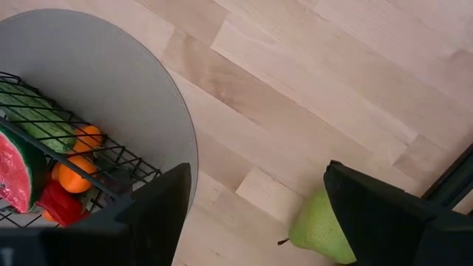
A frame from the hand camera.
Input: Measured from the gripper fingertips, where does the pear sit? Use cm and the camera axes x right, y down, z forward, and give x, y, z.
Output: (7.1, 8.8, 14.0)
Input: From the gripper's fingertips, what is the position of the red chili, in cm? Axes: x right, y down, z forward.
Output: (-23.0, 7.6, 18.5)
Input: Give the 3D coordinates of the green cucumber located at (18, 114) relative to the camera origin, in cm, with the axis convention x right, y down, z forward.
Output: (-24.8, -2.0, 26.6)
Input: x, y, z in cm of the red watermelon slice relative to the camera (x right, y down, z forward)?
Output: (-24.0, 5.5, 26.3)
